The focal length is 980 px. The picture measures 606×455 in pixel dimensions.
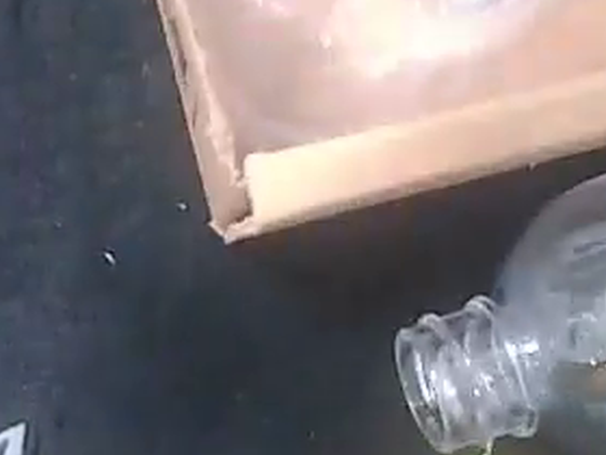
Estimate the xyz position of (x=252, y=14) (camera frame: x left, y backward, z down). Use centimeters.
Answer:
(0.9, -16.7, -3.5)

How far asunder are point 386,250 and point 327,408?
0.091 feet

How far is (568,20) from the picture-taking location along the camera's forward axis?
0.175 meters

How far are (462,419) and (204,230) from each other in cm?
5.3

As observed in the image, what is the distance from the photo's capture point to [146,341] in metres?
0.160

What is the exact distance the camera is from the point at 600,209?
0.138 meters

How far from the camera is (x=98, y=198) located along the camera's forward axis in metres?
0.161

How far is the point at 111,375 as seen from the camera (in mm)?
159

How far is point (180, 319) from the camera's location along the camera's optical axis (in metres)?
0.161

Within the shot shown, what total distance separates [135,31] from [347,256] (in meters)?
0.051

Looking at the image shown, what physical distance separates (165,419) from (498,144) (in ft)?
0.220

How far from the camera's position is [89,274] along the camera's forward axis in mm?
160

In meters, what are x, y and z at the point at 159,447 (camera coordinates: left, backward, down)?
(0.023, -0.159, 0.036)

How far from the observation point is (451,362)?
5.33 inches

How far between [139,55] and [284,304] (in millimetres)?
48

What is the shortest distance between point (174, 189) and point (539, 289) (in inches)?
2.38

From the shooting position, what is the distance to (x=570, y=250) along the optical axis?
0.135 m

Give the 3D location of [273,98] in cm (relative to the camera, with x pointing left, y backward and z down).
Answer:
(0.5, -16.6, -2.1)
